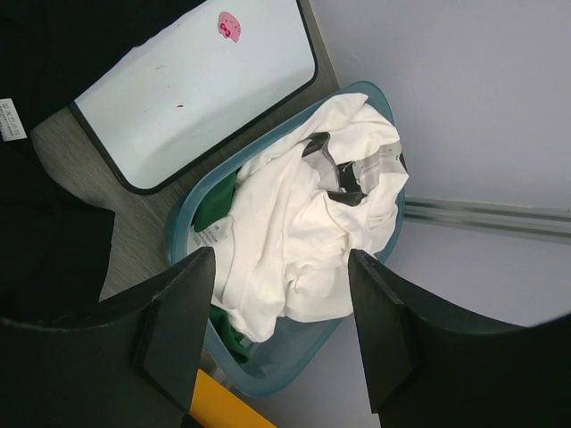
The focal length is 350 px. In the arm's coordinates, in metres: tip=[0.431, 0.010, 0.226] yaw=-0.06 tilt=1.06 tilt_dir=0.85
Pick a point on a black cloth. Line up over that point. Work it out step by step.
Black cloth: at (60, 45)
Spot straight below the gripper: (111, 218)
Gap right in the image ≈ -0.026 m
Gap up in the image ≈ 0.125 m
Image right, in the arm's axes = (cos(yaw), sin(yaw)) = (cos(-0.06), sin(-0.06)) = (0.998, -0.060)
Image up, in the arm's axes = (-sin(yaw), cos(yaw)) = (0.060, 0.998)
Move = gap right × image right + gap up × image up = -0.026 × (0.998, -0.060) + 0.125 × (0.060, 0.998) = (-0.018, 0.126) m
Target = tip + move = (0.431, 0.010) + (-0.018, 0.126) = (0.413, 0.136) m
Distance to move = √((-0.018)² + 0.126²) = 0.127 m
Lined up already (within 0.02 m)? 0.127 ≥ 0.02, so no
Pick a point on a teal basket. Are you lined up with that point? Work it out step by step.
Teal basket: at (278, 358)
Spot straight below the gripper: (111, 218)
Gap right in the image ≈ 0.160 m
Gap up in the image ≈ -0.169 m
Image right, in the arm's axes = (cos(yaw), sin(yaw)) = (cos(-0.06), sin(-0.06)) = (0.998, -0.060)
Image up, in the arm's axes = (-sin(yaw), cos(yaw)) = (0.060, 0.998)
Move = gap right × image right + gap up × image up = 0.160 × (0.998, -0.060) + (-0.169) × (0.060, 0.998) = (0.150, -0.178) m
Target = tip + move = (0.431, 0.010) + (0.150, -0.178) = (0.581, -0.168) m
Distance to move = √(0.150² + (-0.178)²) = 0.233 m
Lined up (within 0.02 m)? 0.233 ≥ 0.02, so no
